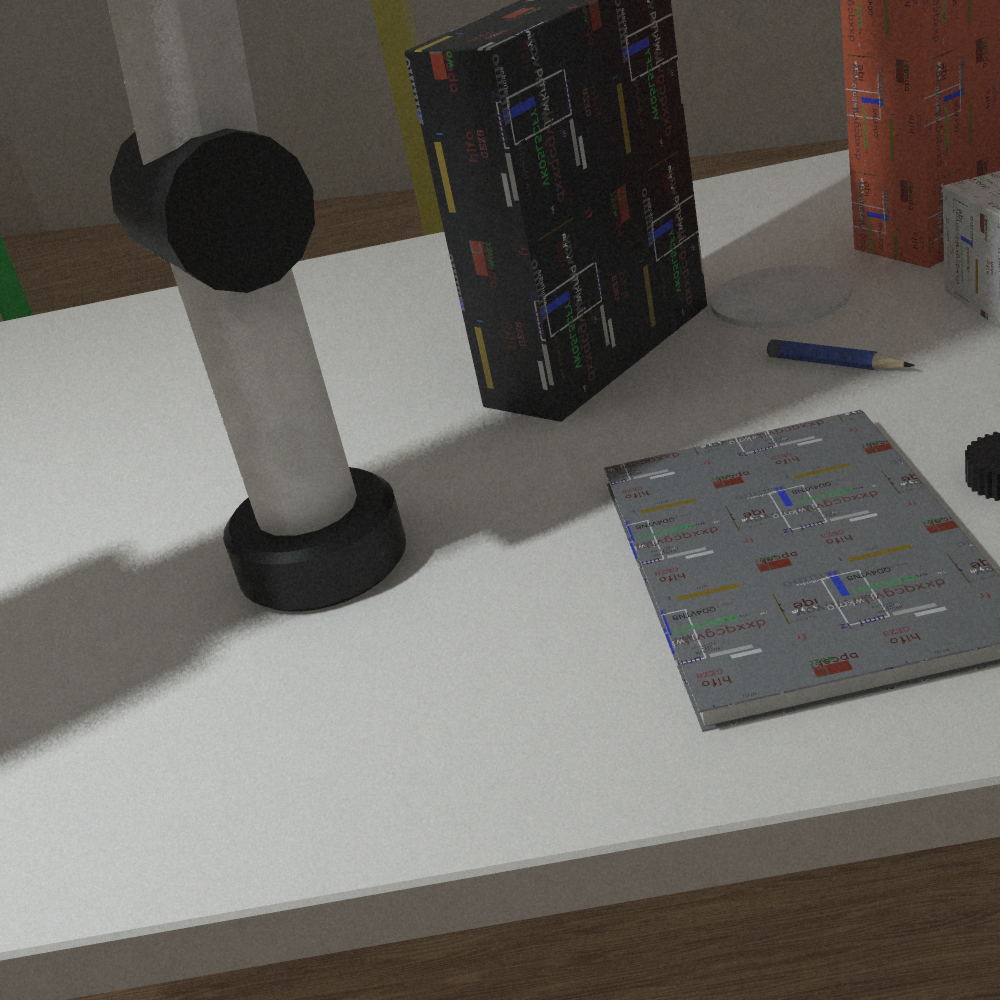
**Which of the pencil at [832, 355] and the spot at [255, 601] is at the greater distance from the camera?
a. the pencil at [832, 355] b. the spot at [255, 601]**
a

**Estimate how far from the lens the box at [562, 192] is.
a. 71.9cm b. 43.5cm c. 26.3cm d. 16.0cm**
a

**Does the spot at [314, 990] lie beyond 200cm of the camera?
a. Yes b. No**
b

